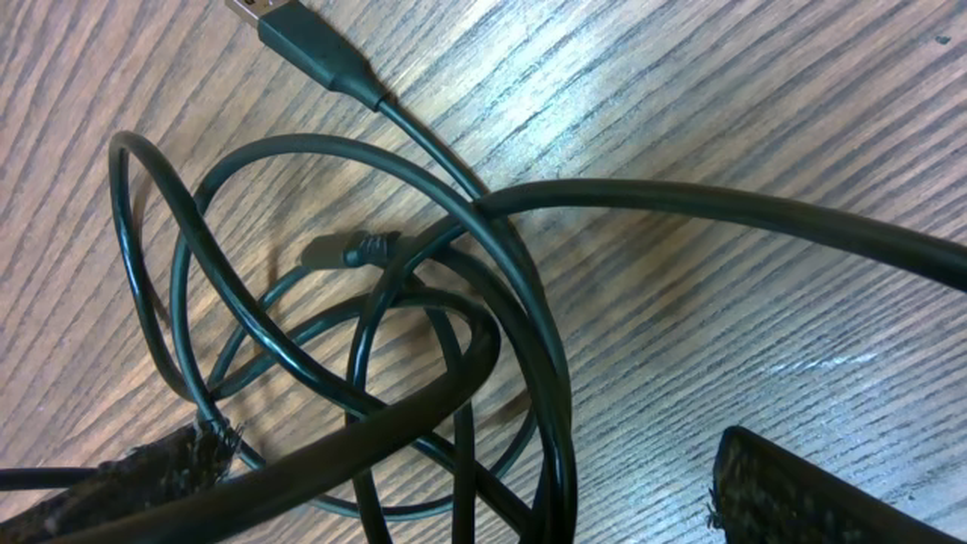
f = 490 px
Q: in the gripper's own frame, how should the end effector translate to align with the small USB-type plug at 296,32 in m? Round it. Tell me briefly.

0.05 m left and 0.07 m up.

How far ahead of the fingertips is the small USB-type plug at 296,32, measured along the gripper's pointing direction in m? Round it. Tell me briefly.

Estimated 0.08 m.

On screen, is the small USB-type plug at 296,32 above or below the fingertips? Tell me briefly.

In the image, the small USB-type plug at 296,32 is above the fingertips.

